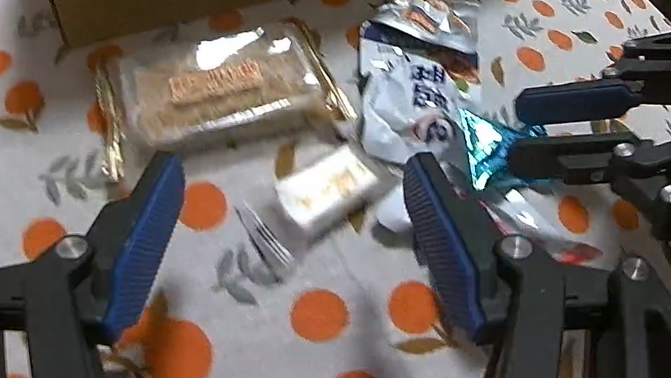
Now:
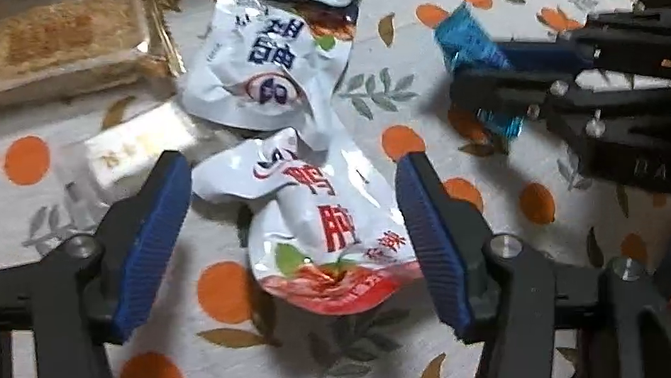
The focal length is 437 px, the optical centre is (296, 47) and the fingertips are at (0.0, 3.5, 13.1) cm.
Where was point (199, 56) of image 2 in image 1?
[364, 101]
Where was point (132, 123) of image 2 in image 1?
[319, 166]
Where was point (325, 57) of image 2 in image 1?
[464, 99]
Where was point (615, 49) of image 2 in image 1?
[661, 80]
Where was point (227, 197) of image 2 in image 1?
[410, 225]
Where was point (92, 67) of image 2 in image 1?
[267, 112]
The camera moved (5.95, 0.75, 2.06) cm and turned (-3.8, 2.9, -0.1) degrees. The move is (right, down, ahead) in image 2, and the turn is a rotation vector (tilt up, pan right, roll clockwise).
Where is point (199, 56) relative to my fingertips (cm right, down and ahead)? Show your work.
Match in image 1: (364, 101)
Lens distortion: small
Corrected for the turn = (364, 101) rotated by (3.8, -2.9, 0.1) degrees = (341, 72)
Parallax in x = 341 − 199 = 142 px
Pixels from centre = 341 − 296 = 45 px
Depth = (focal length × move right − pixels from centre × move ahead) ÷ parallax = (437 × 5.95 − 45 × 2.06) ÷ 142 = (2600.15 − 92.7) ÷ 142 = 2507.45 ÷ 142 = 17.7 cm
Right of the camera = (x − centre x) × depth ÷ focal length = (199 − 296) × 17.7 ÷ 437 = -3.9 cm
Down from the camera = (y − centre y) × depth ÷ focal length = (56 − 47) × 17.7 ÷ 437 = 0.4 cm
Offset = (right, down, depth) − fingertips = (-3.9, 0.4, 17.7) − (0.0, 3.5, 13.1) = (-3.9, -3.1, 4.6) cm
Between the fingers? no
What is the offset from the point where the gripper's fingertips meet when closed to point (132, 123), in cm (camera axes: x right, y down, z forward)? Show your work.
Match in image 1: (319, 166)
Lens distortion: too large to triangulate
Estimated depth ≈ 14.7 cm
Right of the camera ≈ -5.9 cm
Down from the camera ≈ 2.7 cm
Offset = (right, down, depth) − fingertips = (-5.9, 2.7, 14.7) − (0.0, 3.5, 13.1) = (-5.9, -0.8, 1.6) cm
Between the fingers? no
